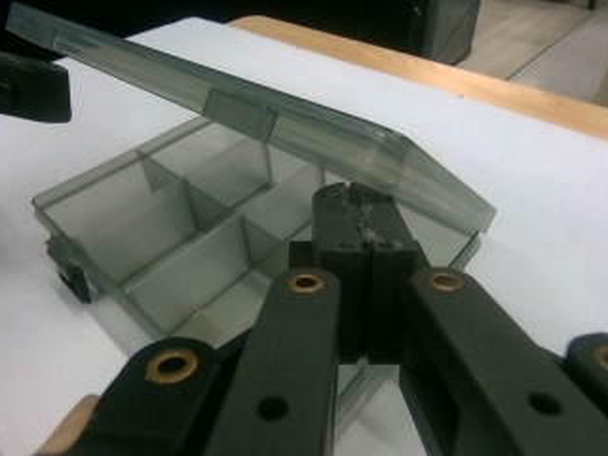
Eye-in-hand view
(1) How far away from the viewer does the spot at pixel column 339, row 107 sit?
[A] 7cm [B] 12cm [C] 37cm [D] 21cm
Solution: [C] 37cm
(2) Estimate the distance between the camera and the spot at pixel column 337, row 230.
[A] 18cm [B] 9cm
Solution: [B] 9cm
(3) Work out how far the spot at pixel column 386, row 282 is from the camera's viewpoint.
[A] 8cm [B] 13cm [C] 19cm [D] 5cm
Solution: [A] 8cm
